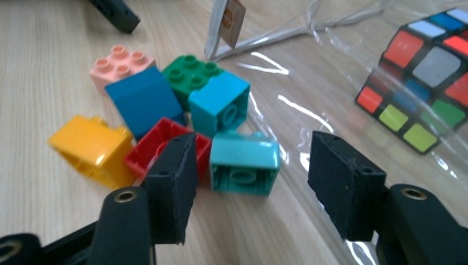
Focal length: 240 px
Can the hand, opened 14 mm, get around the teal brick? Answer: no
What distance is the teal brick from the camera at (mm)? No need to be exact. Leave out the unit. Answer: 107
